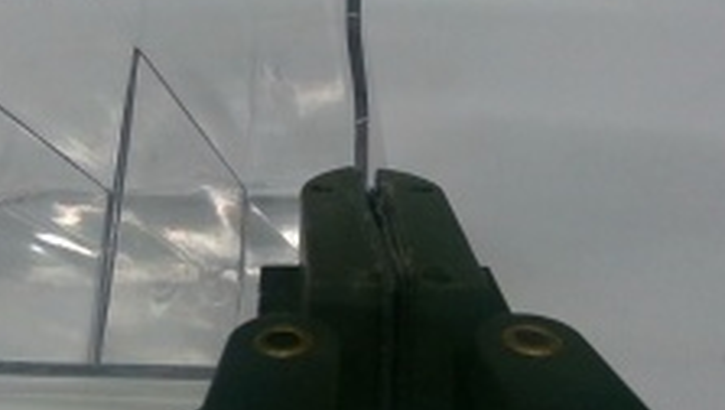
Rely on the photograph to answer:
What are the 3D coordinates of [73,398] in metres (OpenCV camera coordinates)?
(-0.080, 0.054, 0.190)

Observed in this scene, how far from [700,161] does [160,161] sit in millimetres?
149

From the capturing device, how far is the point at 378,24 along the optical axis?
216 mm

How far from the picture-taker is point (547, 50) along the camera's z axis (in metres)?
0.21

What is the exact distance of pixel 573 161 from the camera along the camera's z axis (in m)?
0.20

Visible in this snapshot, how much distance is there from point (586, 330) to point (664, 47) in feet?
0.28

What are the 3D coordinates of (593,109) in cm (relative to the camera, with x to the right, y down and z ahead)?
(6.5, -2.7, 20.6)

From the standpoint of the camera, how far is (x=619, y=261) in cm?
19.6

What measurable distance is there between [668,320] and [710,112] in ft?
0.20

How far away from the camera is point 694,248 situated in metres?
0.20

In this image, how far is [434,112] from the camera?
20.8cm

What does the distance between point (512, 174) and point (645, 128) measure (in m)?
0.04

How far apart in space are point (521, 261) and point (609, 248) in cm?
2.4

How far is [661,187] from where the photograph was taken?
0.20m

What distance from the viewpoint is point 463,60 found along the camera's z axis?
212 mm

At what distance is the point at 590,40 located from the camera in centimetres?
21.1

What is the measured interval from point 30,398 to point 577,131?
0.567 feet

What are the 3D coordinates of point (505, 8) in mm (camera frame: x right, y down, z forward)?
(42, -59, 215)
